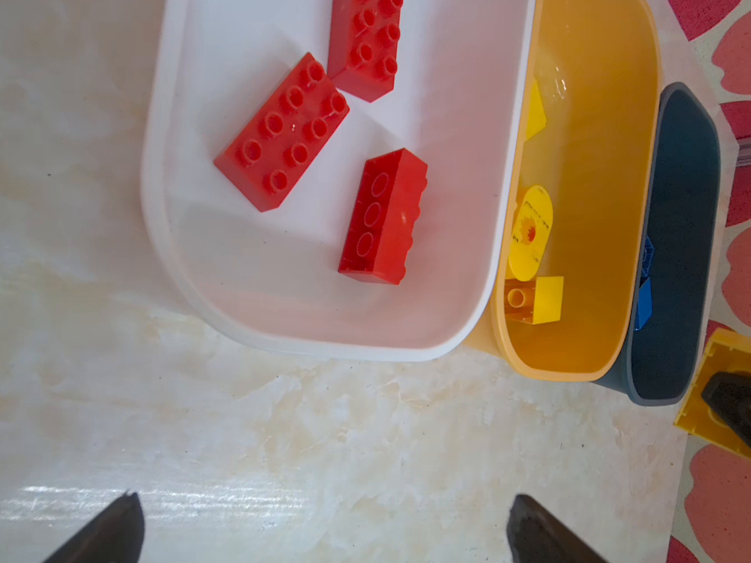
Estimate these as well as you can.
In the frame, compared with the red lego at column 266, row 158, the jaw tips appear lower.
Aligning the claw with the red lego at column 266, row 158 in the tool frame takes 2.4 centimeters to the left and 6.4 centimeters up.
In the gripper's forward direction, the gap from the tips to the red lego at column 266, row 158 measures 11.7 centimeters.
